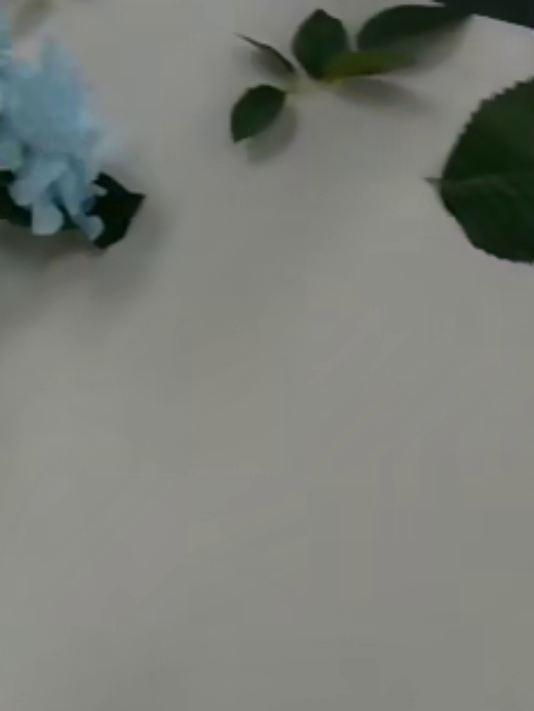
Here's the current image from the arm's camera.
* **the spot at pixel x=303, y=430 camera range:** 44.2 centimeters.
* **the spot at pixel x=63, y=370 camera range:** 49.3 centimeters.
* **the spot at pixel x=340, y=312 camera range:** 47.2 centimeters.
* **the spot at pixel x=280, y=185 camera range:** 52.4 centimeters.
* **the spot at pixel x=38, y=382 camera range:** 49.3 centimeters.
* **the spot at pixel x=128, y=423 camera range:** 46.6 centimeters.
